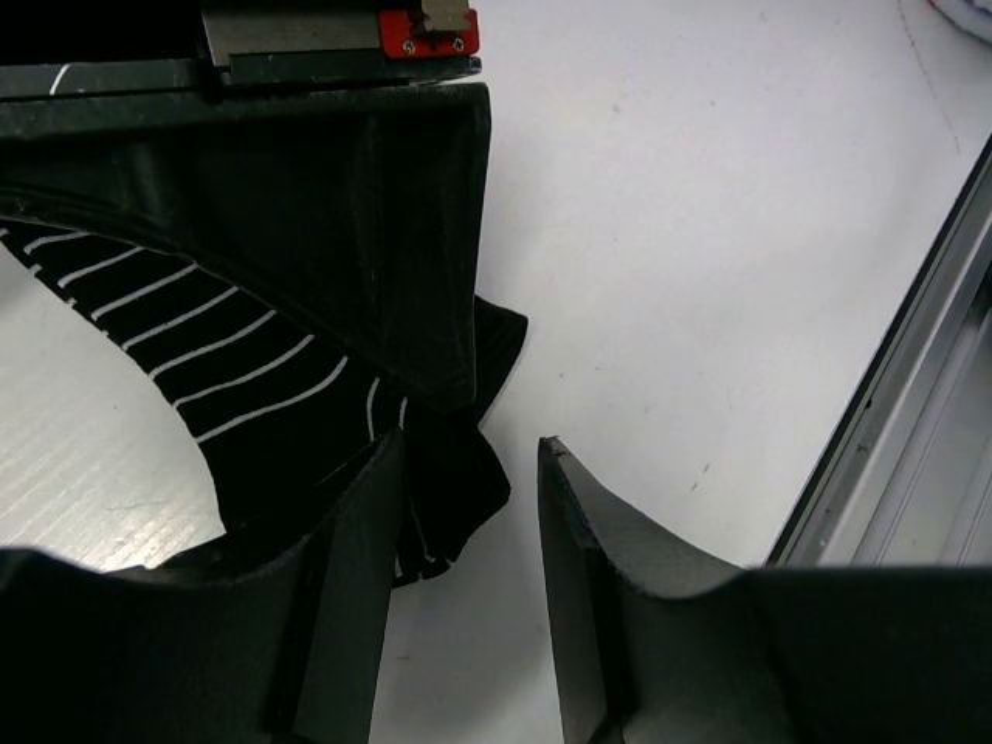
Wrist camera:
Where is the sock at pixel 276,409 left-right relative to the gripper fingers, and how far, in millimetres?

left 53

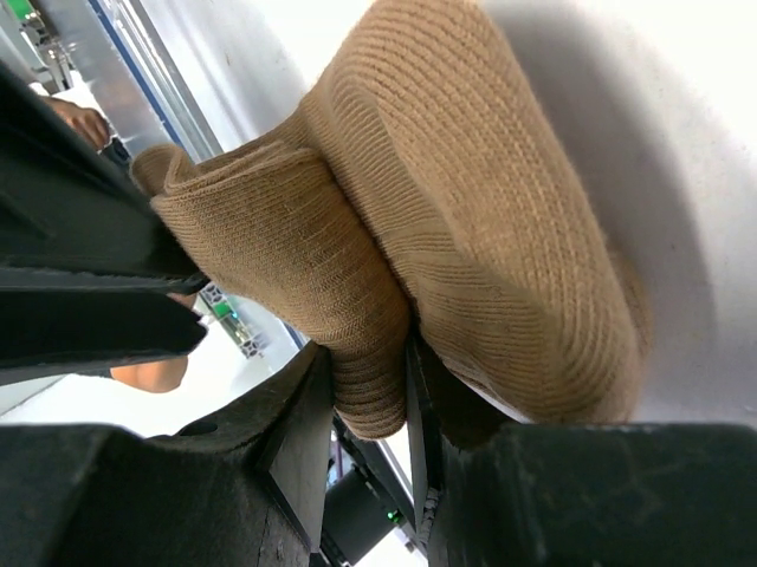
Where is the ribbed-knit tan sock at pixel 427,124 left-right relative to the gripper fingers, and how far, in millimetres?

right 11

